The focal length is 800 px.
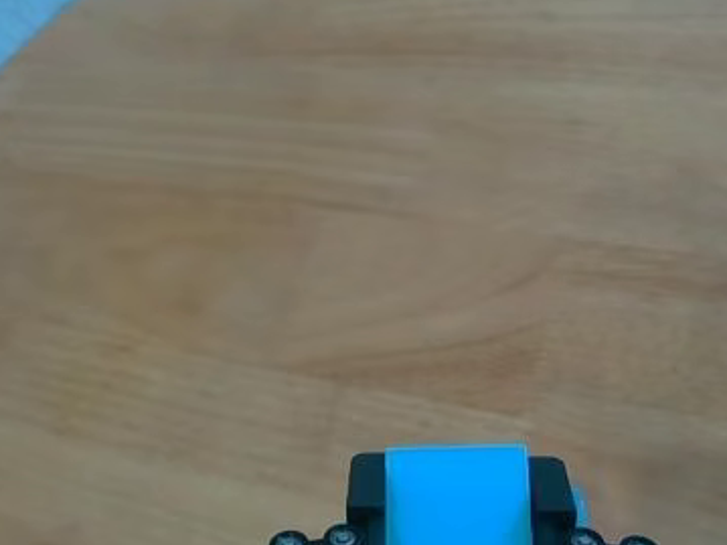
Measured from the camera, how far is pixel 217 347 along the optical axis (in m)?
0.342

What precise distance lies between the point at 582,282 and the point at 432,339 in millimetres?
63

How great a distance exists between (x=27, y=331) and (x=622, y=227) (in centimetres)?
26.9

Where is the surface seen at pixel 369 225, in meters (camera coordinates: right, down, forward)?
(0.003, -0.020, 0.345)

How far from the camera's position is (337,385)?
31.9 centimetres

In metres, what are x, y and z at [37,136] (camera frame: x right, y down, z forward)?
(-0.171, -0.071, 0.426)

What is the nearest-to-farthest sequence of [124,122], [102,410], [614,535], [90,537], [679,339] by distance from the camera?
[614,535], [679,339], [90,537], [102,410], [124,122]

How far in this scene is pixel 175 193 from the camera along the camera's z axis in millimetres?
384

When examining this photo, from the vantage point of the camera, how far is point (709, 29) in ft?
1.105

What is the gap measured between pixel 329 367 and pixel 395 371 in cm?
2.8

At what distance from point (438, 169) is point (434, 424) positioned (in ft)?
0.371

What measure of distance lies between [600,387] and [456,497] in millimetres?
144

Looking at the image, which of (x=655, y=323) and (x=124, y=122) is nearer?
(x=655, y=323)

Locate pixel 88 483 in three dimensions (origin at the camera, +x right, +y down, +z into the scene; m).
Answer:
(-0.113, 0.087, 0.332)

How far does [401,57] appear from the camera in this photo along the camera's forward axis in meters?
0.379

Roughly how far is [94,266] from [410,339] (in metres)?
0.160

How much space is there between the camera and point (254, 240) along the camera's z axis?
1.179ft

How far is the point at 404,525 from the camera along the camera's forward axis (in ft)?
0.525

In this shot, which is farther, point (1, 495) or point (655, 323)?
point (1, 495)

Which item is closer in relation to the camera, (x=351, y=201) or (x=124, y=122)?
(x=351, y=201)

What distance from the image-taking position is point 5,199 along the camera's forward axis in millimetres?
414

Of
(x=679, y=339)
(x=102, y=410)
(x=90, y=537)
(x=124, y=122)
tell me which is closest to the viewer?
(x=679, y=339)

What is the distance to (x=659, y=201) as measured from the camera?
0.311 metres
